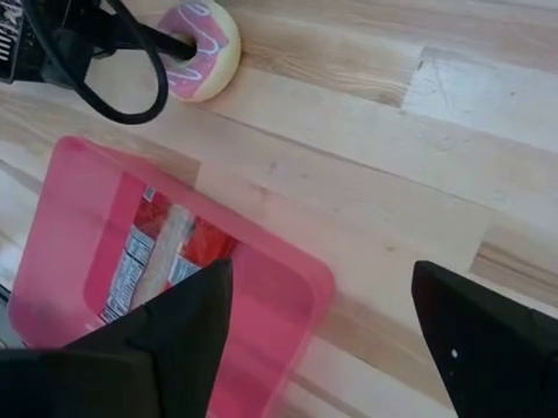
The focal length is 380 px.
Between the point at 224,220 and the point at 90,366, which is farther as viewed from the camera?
the point at 224,220

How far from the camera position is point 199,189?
1.098 ft

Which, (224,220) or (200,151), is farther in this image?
(200,151)

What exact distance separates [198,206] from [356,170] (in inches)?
4.83

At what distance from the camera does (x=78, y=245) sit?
1.219 feet

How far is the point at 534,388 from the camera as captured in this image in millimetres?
60

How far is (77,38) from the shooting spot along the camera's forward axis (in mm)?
250

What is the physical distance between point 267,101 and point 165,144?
10.9 centimetres

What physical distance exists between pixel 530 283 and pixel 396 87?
0.15m

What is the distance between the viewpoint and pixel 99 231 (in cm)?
38.3

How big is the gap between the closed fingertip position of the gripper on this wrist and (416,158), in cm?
17.7

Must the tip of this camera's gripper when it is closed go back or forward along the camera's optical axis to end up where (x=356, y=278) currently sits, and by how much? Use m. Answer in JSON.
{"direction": "forward", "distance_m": 0.167}

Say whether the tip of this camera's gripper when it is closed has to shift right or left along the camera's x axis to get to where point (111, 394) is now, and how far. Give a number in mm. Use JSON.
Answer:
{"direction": "left", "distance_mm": 35}

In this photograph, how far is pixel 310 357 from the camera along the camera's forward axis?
0.29m

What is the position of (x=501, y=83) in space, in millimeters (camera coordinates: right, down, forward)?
(141, -80, 234)

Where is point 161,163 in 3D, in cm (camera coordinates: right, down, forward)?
(-10.9, -4.3, 35.4)

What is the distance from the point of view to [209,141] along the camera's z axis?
33.0 centimetres

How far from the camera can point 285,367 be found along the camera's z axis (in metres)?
0.30

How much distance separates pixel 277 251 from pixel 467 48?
0.614ft

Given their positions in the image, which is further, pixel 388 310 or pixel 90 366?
pixel 388 310

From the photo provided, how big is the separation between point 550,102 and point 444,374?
21.1 cm

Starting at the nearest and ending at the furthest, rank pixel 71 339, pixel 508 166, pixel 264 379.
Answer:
1. pixel 508 166
2. pixel 264 379
3. pixel 71 339

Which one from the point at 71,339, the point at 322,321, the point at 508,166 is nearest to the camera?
the point at 508,166

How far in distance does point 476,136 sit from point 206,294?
22.4 centimetres

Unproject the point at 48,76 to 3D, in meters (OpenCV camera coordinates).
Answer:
(-0.237, -0.137, 0.392)

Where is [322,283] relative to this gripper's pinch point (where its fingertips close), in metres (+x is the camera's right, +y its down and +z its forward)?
(0.018, 0.035, 0.162)

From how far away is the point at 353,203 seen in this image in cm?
27.6
